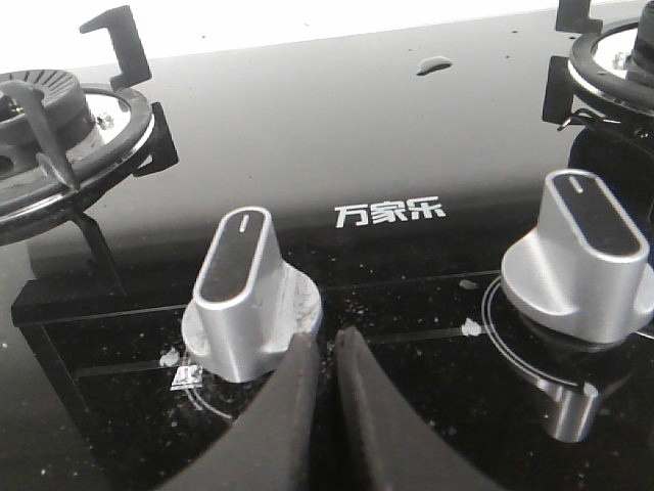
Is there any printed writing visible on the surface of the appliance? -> Yes, there are printed characters on the surface of the appliance.
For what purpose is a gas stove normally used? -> A gas stove is normally used for cooking food over a flame.
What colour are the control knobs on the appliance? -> Silver with black tops
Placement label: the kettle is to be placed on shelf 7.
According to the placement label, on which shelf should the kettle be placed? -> The kettle should be placed on shelf 7.
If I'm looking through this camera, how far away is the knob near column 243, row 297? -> roughly 12.5 cm
